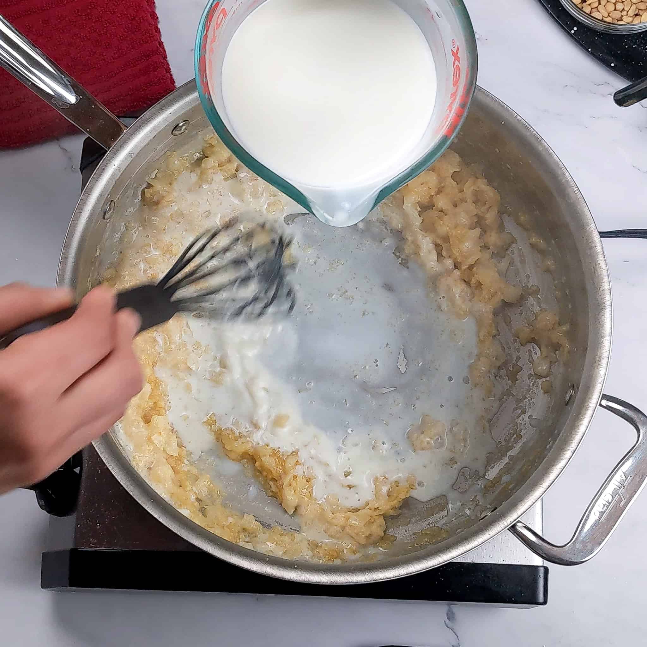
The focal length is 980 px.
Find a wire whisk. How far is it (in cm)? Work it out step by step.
Pixel: (232, 274)
Endpoints: (157, 284), (285, 268)
Apparent size = sqrt((285 - 157)^2 + (284 - 268)^2) = 129 px
Actual size: about 8.3 cm
Distance from the camera = focal length * actual size / apparent size = 980 * 8.3 / 129 = 63.1 cm
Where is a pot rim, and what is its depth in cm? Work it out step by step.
Pixel: (444, 547)
Endpoints: (60, 283), (584, 434)
Apparent size = sqrt((584 - 60)^2 + (434 - 283)^2) = 545 px
Actual size: about 28.9 cm
Distance from the camera = focal length * actual size / apparent size = 980 * 28.9 / 545 = 52.0 cm
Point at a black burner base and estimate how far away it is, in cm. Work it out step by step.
Pixel: (250, 583)
Endpoints: (41, 571), (545, 590)
Apparent size = sqrt((545 - 41)^2 + (590 - 571)^2) = 504 px
Actual size: about 28.5 cm
Distance from the camera = focal length * actual size / apparent size = 980 * 28.5 / 504 = 55.4 cm
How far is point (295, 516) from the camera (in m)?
0.599
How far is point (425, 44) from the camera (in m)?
0.482
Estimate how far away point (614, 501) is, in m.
0.518
